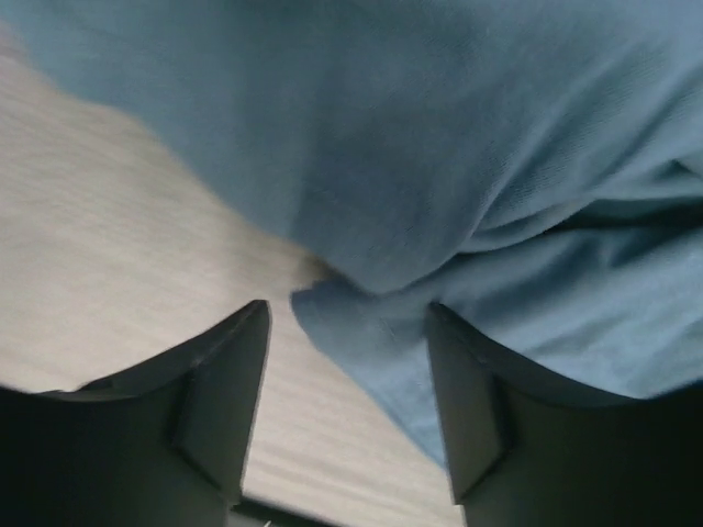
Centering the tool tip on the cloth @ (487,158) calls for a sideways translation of 4 centimetres to the right.
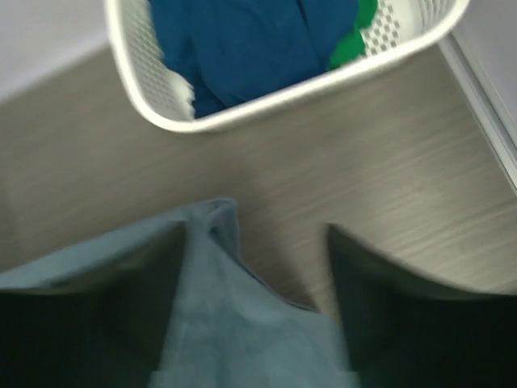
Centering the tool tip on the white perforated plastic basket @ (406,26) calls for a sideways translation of 17 centimetres to the right.
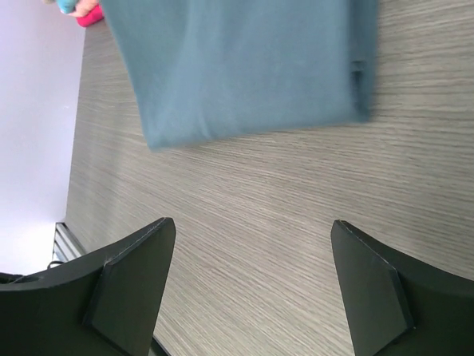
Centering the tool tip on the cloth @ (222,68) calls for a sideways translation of 3 centimetres to the left.
